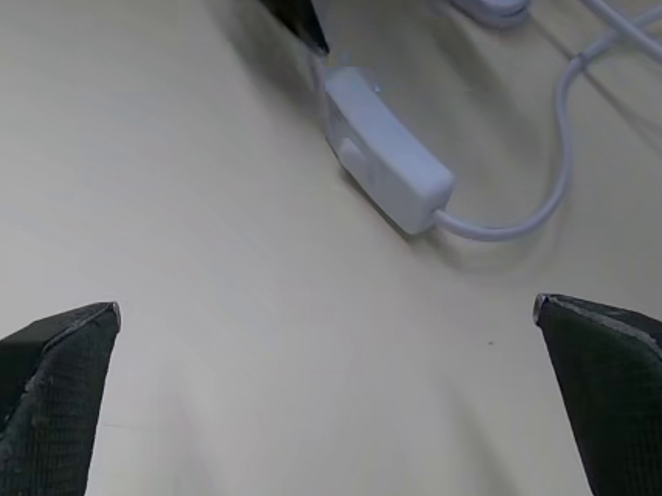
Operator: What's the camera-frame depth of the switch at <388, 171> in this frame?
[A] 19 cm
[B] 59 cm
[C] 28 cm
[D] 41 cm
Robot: [A] 19 cm
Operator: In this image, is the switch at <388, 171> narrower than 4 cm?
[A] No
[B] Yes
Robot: [B] Yes
